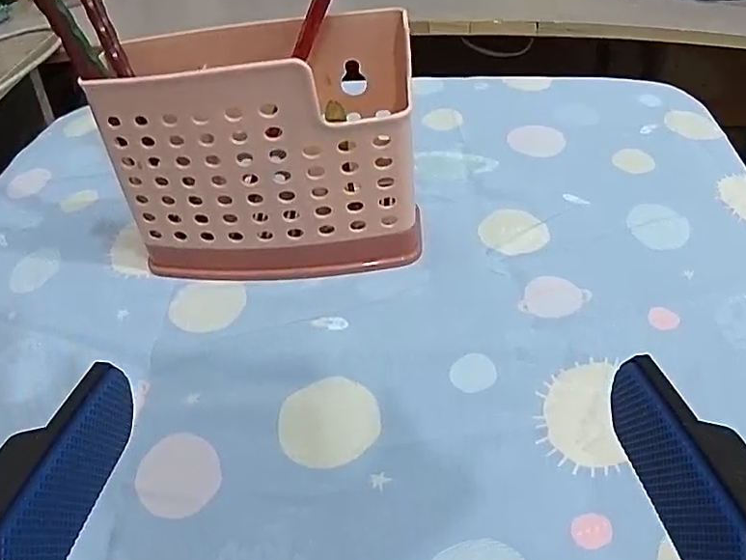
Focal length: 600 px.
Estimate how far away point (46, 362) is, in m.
0.329
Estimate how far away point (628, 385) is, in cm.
10.3
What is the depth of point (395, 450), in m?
0.274
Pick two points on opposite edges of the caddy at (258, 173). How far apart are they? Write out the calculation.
Physical size ≈ 15.9 cm
Opposite edges: (241, 25), (271, 278)
Size in the image = √((271 - 241)² + (278 - 25)²) = 255 px
